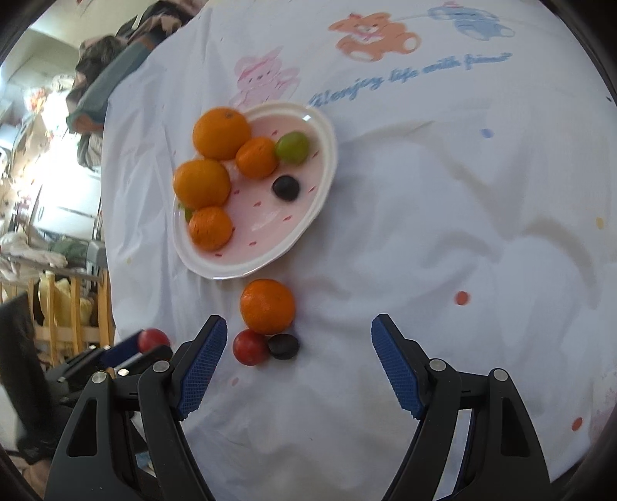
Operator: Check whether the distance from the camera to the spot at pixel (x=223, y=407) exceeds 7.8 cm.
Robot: yes
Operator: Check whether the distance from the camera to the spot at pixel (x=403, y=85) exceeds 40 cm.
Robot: no
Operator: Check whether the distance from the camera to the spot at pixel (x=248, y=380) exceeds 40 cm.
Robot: no
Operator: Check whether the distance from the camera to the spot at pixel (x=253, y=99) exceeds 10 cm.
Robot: yes
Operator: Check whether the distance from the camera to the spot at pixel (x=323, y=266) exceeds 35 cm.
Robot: no
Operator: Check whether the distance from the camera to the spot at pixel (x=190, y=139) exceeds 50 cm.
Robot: no
